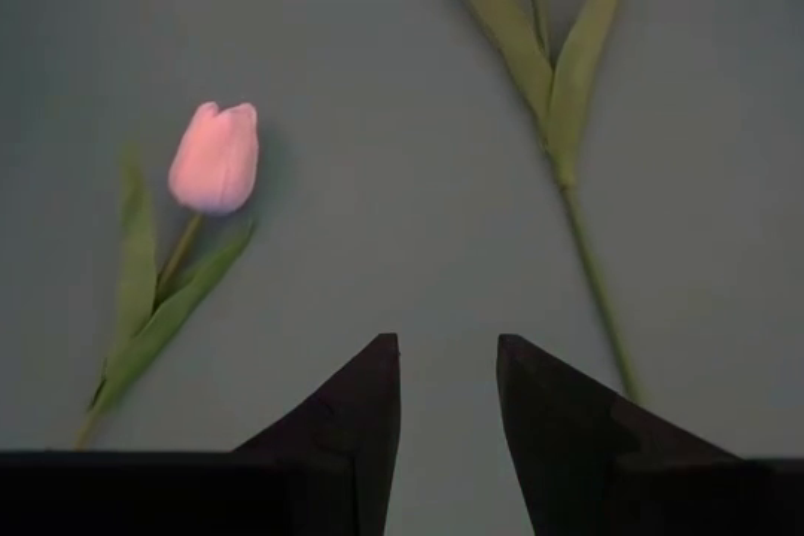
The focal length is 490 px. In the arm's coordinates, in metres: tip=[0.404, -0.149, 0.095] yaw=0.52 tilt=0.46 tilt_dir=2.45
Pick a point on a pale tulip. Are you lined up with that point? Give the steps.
Pale tulip: pixel (213, 157)
Going straight down, the gripper lands at: (471, 330)
Error right in the image ≈ -0.098 m
Error up in the image ≈ 0.068 m
Image right, in the arm's axes = (cos(yaw), sin(yaw)) = (cos(0.52), sin(0.52)) = (0.868, 0.497)
Image up, in the arm's axes = (-sin(yaw), cos(yaw)) = (-0.497, 0.868)
Move = error right × image right + error up × image up = -0.098 × (0.868, 0.497) + 0.068 × (-0.497, 0.868) = (-0.119, 0.010) m
Goal = tip + move = (0.404, -0.149) + (-0.119, 0.010) = (0.285, -0.139) m
Length of the move = √((-0.119)² + 0.010²) = 0.119 m
Lined up (within 0.02 m)? 0.119 ≥ 0.02, so no
